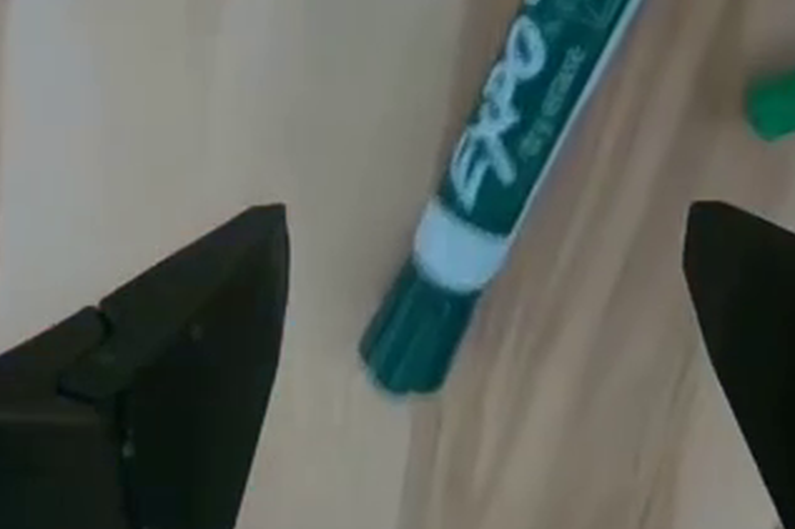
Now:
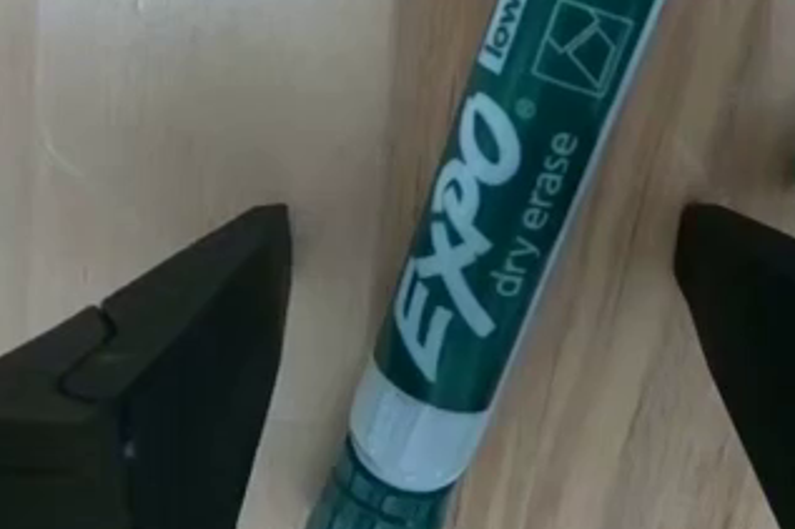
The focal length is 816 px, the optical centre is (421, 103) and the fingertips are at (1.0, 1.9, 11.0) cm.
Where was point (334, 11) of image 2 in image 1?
out of view
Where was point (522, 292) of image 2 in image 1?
[538, 155]
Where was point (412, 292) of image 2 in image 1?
[464, 148]
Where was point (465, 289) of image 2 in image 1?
[500, 148]
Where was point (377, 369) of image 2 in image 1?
[436, 200]
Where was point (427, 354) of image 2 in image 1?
[469, 193]
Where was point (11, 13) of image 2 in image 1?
out of view
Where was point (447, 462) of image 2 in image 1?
[476, 274]
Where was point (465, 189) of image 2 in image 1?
[505, 81]
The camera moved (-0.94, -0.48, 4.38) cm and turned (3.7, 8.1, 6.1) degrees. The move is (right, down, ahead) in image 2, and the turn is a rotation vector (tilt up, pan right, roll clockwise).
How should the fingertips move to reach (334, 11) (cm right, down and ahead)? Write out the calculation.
In image 1: out of view, so can't triangulate
Depth ~ 10.0 cm
Right of the camera = (x - centre x) * depth / focal length = (334 - 421) * 10.0 / 816 = -1.1 cm
Down from the camera = (y - centre y) * depth / focal length = (11 - 103) * 10.0 / 816 = -1.1 cm
Offset = (right, down, depth) - fingertips = (-1.1, -1.1, 10.0) - (1.0, 1.9, 11.0) = (-2.1, -3.0, -1.0) cm
Would closing now pinch that exact spot? no
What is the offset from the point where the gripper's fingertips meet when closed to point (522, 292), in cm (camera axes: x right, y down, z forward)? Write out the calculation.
In image 1: (538, 155)
Lens distortion: small
Without the rotation = (538, 155) rotated by (-3.7, -8.1, -6.1) degrees = (430, 201)
Disparity in x = 430 - 522 = -92 px
Pixels from centre = 430 - 421 = 9 px
Depth = (focal length * move right - pixels from centre * move ahead) / disparity = (816 * (-0.94) - 9 * 4.38) / (-92) = (-767.04 - 39.42) / (-92) = -806.46 / (-92) = 8.8 cm
Right of the camera = (x - centre x) * depth / focal length = (522 - 421) * 8.8 / 816 = 1.1 cm
Down from the camera = (y - centre y) * depth / focal length = (292 - 103) * 8.8 / 816 = 2.0 cm
Offset = (right, down, depth) - fingertips = (1.1, 2.0, 8.8) - (1.0, 1.9, 11.0) = (0.1, 0.1, -2.2) cm
Would closing now pinch that exact spot? yes
